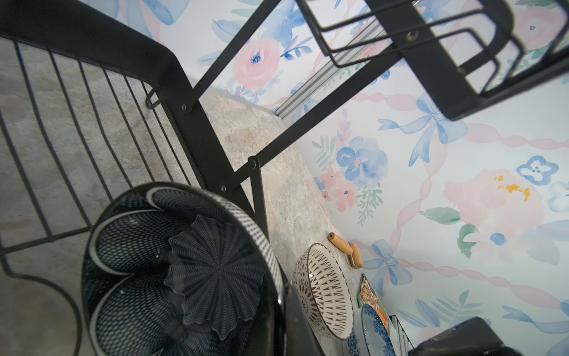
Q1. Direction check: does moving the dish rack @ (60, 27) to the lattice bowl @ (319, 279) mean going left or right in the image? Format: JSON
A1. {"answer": "right"}

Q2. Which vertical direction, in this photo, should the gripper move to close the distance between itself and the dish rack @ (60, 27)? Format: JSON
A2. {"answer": "up"}

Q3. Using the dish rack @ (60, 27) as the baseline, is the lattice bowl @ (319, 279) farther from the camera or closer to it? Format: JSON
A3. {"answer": "farther"}

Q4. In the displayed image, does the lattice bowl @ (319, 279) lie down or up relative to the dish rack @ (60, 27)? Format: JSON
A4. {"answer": "down"}

